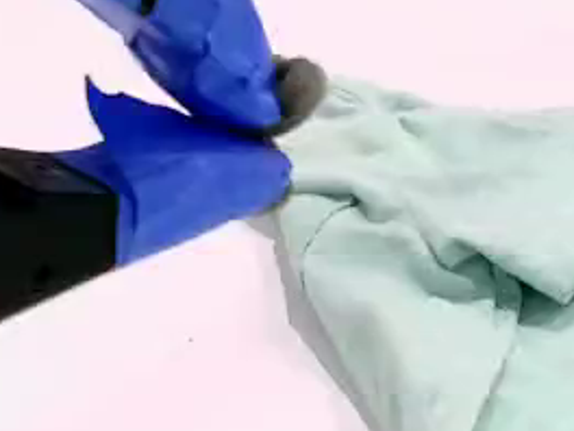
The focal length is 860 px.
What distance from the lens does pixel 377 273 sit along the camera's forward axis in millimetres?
156

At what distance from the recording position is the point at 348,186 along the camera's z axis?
0.576 feet

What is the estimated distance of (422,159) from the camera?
18.6 cm

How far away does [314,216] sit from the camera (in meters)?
0.176

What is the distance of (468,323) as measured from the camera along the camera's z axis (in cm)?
14.1

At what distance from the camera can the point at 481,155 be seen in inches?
7.24
